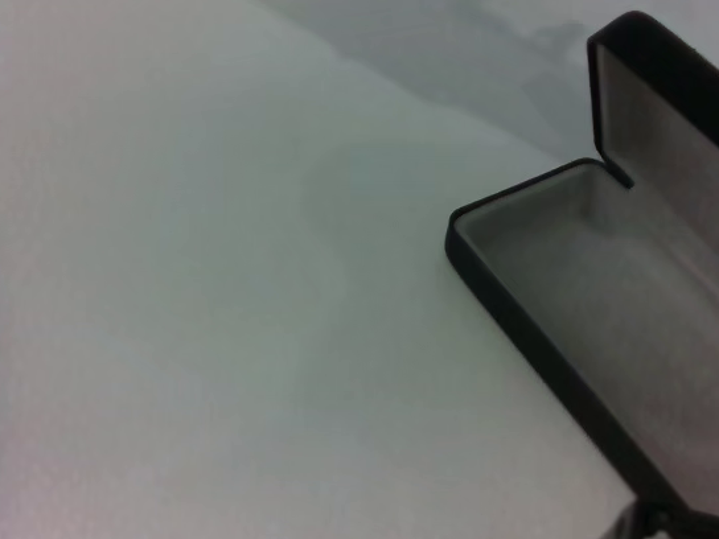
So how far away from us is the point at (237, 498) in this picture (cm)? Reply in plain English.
It's roughly 21.2 cm from the lens.
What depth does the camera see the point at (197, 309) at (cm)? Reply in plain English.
Roughly 24.6 cm from the viewpoint.
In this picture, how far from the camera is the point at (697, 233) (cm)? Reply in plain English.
Around 24.6 cm.
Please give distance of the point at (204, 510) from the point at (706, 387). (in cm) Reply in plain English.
Roughly 14.7 cm in a straight line.
